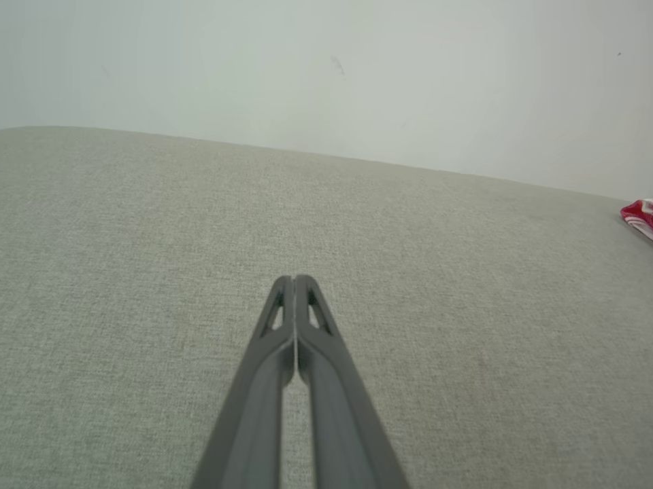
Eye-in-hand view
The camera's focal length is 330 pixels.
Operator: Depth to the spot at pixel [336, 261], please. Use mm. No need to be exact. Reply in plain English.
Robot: The depth is 240mm.
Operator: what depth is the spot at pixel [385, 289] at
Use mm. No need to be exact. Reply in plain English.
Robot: Close to 231mm.
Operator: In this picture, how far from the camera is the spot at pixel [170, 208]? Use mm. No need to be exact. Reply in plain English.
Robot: It's about 251mm away.
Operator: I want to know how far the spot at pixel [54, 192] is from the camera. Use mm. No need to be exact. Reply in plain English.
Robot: Depth: 240mm.
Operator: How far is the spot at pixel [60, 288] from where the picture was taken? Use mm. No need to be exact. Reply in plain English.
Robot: It's about 175mm away.
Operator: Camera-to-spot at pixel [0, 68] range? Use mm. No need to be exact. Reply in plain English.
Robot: Close to 509mm.
